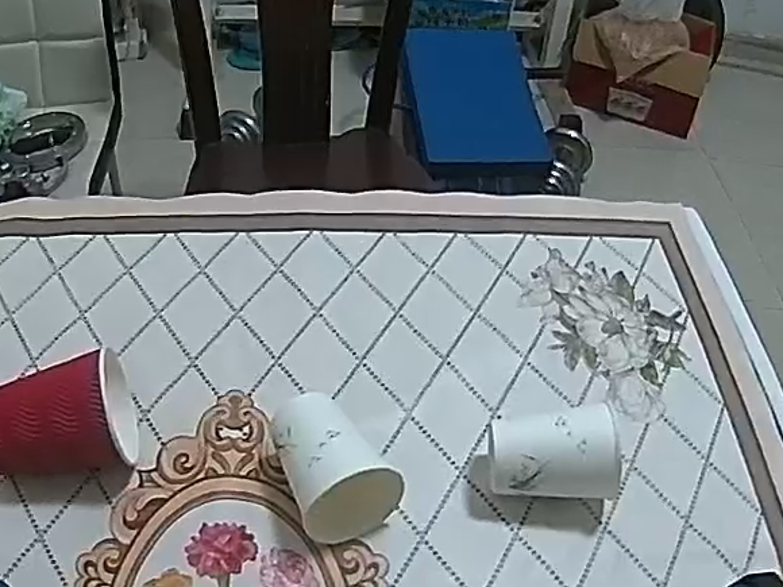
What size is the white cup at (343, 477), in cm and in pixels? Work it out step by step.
True span ≈ 10.6 cm
Edges: (311, 391), (365, 535)
Span in the image = √((365 − 311)² + (535 − 391)²) = 154 px
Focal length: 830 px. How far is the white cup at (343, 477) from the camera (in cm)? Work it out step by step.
Depth = focal length × true span / span in the image = 830 × 10.6 / 154 = 57.1 cm
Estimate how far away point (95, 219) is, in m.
0.772
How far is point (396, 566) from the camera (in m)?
0.558
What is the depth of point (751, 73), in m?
2.569
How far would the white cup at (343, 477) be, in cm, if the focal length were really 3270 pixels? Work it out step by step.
Depth = focal length × true span / span in the image = 3270 × 10.6 / 154 = 225.1 cm
